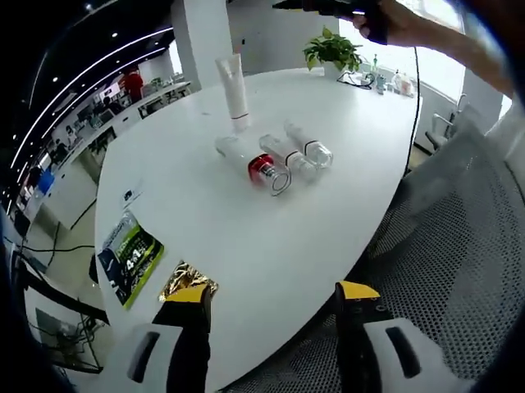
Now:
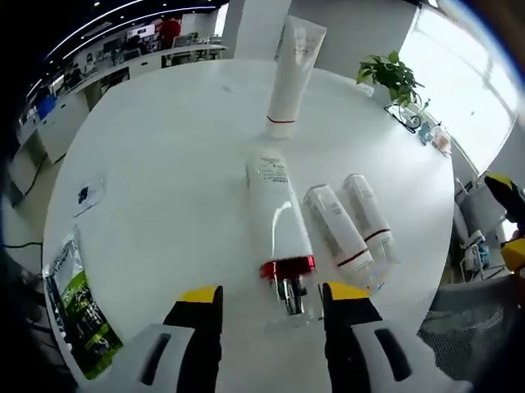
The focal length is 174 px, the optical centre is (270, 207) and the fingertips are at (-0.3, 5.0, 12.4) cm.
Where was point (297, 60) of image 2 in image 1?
[231, 79]
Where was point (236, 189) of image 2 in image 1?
[221, 163]
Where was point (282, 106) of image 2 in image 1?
[236, 107]
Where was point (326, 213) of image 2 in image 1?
[270, 144]
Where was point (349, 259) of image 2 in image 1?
[287, 157]
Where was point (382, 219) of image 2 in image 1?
[310, 137]
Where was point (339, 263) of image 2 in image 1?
[285, 163]
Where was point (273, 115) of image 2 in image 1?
[233, 115]
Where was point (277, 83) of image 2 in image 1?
[228, 95]
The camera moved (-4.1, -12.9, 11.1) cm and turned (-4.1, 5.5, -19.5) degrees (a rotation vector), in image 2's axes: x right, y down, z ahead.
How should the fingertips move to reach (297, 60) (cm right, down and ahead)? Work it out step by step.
Match in image 1: (231, 79)
Lens distortion: too large to triangulate
Estimated depth ≈ 14.7 cm
Right of the camera ≈ 3.1 cm
Down from the camera ≈ -17.1 cm
From the fingertips = (right, down, depth) − fingertips = (3.1, -17.1, 14.7) − (-0.3, 5.0, 12.4) = (3.4, -22.1, 2.3) cm
Between the fingers? no
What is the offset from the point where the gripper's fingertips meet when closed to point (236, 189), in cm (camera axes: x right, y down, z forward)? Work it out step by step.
Match in image 1: (221, 163)
Lens distortion: too large to triangulate
Estimated depth ≈ 18.4 cm
Right of the camera = (x − centre x) × depth ÷ focal length = (236 − 270) × 18.4 ÷ 174 = -3.6 cm
Down from the camera = (y − centre y) × depth ÷ focal length = (189 − 207) × 18.4 ÷ 174 = -1.9 cm
From the fingertips = (right, down, depth) − fingertips = (-3.6, -1.9, 18.4) − (-0.3, 5.0, 12.4) = (-3.3, -6.9, 6.0) cm
Between the fingers? no
